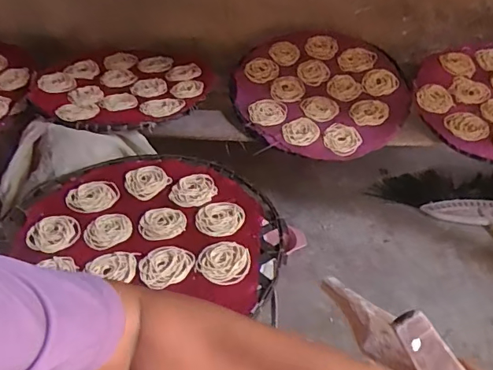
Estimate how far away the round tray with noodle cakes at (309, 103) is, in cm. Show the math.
Opposite edges: (230, 95), (411, 95)
Physical span ≈ 36.7 cm
Span in pixels = 411 − 230 = 181 px
Focal length ≈ 480 px
Distance = focal length × physical span / span in pixels = 480 × 36.7 / 181 = 97.3 cm
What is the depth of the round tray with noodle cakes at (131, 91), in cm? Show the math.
Opposite edges: (30, 89), (210, 89)
Physical span ≈ 35.4 cm
Span in pixels = 210 − 30 = 180 px
Distance = focal length × physical span / span in pixels = 480 × 35.4 / 180 = 94.4 cm
